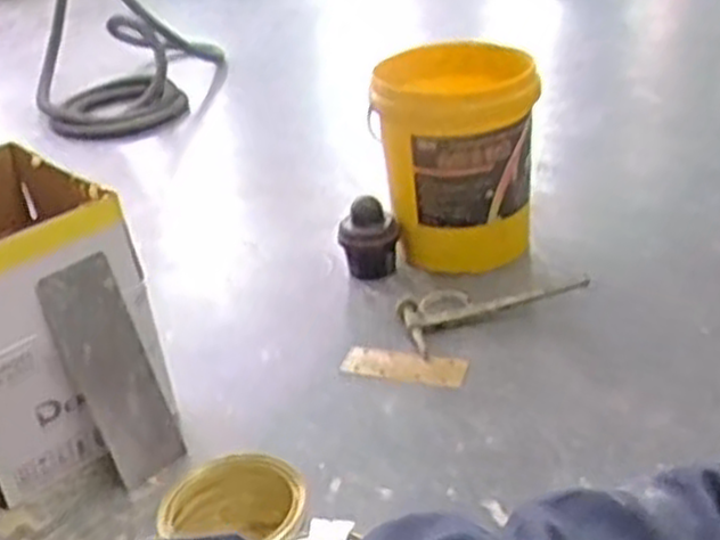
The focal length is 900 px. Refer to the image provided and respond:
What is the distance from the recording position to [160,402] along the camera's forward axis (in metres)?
1.28

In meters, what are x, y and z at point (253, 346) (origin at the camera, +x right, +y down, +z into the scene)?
(-0.172, 0.125, 1.472)

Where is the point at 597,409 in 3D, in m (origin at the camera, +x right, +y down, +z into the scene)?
(0.340, 0.200, 1.279)

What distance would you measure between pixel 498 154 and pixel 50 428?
2.815ft

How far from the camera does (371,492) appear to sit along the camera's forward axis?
1192 millimetres

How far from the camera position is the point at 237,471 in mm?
1066

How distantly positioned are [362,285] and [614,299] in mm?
443

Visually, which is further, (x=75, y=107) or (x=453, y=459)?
(x=75, y=107)

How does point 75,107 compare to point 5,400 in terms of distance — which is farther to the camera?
point 75,107

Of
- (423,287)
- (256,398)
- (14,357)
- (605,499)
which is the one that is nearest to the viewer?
(605,499)

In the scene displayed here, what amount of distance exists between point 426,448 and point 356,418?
12.6 cm

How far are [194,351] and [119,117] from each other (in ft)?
4.84

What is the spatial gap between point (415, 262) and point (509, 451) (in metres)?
0.52

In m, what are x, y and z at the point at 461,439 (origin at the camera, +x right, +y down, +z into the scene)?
(0.142, 0.236, 1.253)

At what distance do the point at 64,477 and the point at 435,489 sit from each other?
0.51 meters

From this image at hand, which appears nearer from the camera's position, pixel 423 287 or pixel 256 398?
pixel 256 398

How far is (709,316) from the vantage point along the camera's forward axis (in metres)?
1.40

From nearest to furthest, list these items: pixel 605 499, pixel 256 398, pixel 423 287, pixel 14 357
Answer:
pixel 605 499 → pixel 14 357 → pixel 256 398 → pixel 423 287

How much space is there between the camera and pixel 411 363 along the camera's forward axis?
4.616 feet

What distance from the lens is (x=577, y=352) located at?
4.500 feet

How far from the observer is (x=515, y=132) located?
156.3 centimetres

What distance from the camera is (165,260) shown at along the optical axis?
1723 millimetres

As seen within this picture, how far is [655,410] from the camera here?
1.27 m
